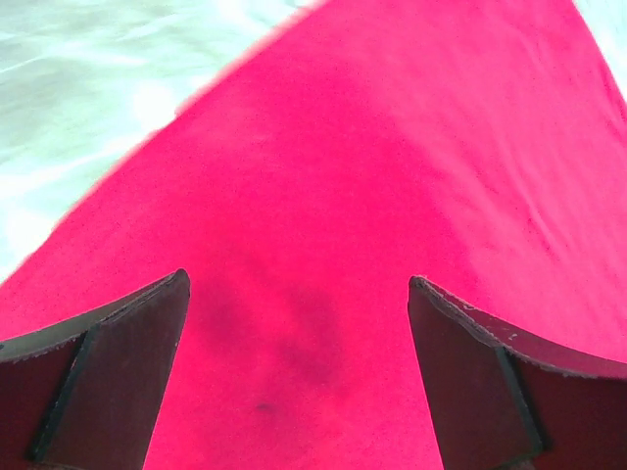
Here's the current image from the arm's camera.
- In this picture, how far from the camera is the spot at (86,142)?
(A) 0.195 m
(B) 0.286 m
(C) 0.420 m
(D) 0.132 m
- A
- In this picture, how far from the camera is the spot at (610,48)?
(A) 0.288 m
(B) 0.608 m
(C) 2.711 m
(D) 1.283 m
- A
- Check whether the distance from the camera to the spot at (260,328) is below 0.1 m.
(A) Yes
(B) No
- B
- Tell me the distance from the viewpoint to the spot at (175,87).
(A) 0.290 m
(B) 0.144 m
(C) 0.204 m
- C
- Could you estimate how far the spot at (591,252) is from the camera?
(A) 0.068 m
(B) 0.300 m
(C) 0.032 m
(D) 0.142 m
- B
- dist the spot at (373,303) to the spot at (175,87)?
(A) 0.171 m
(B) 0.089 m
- A
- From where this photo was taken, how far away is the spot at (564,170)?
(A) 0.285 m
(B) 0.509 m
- A
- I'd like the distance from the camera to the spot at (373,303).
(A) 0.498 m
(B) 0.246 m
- B
